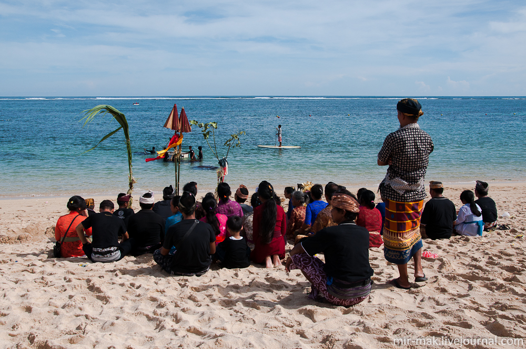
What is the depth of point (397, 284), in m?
3.687
